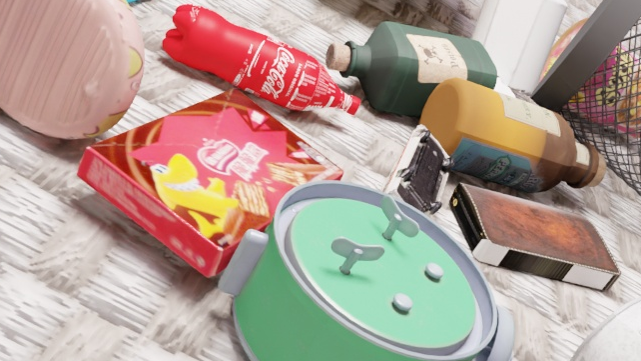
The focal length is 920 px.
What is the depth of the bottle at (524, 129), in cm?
72.0
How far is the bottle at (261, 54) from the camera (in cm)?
64.1
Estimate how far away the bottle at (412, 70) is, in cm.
72.9
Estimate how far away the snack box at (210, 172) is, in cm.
50.3
